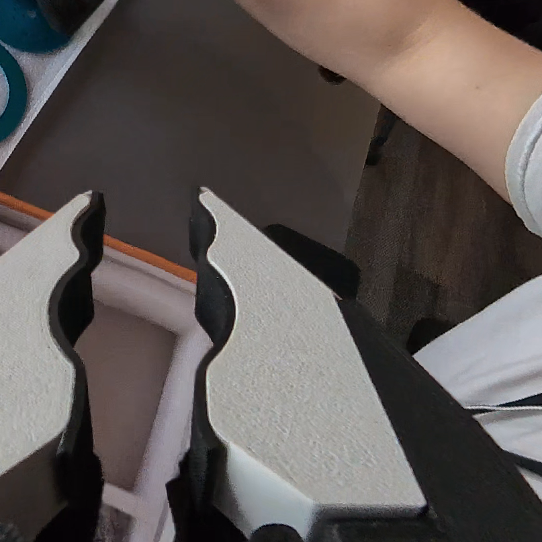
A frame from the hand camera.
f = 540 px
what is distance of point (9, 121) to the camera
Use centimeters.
Roughly 40.3 cm.
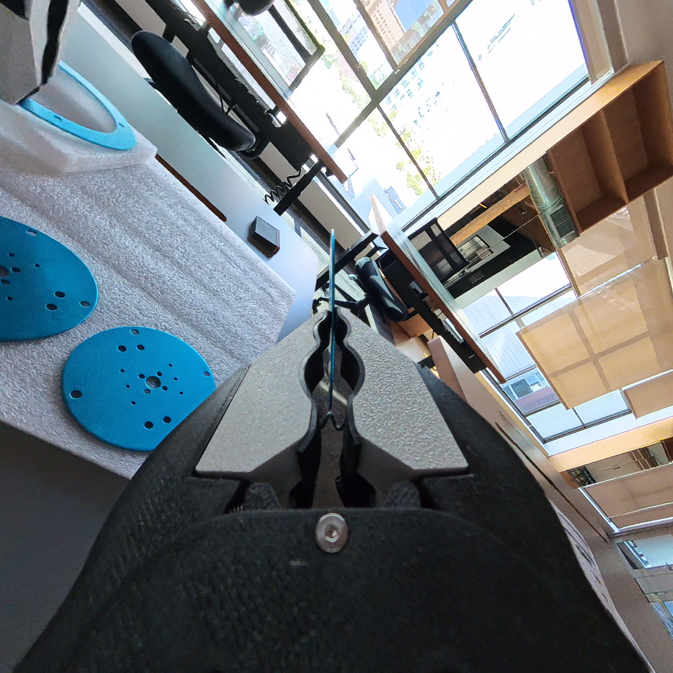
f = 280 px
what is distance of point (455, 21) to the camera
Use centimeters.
Roughly 237.4 cm.
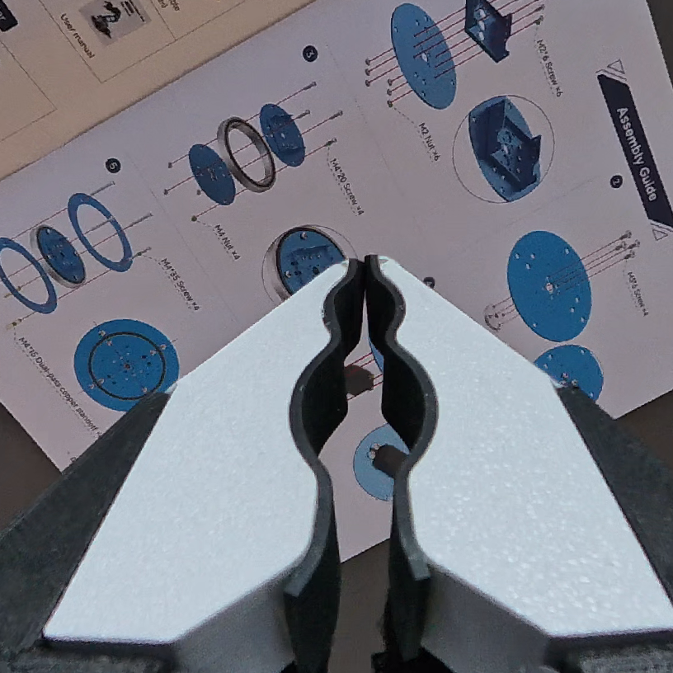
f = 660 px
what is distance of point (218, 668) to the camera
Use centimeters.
Roughly 6.8 cm.
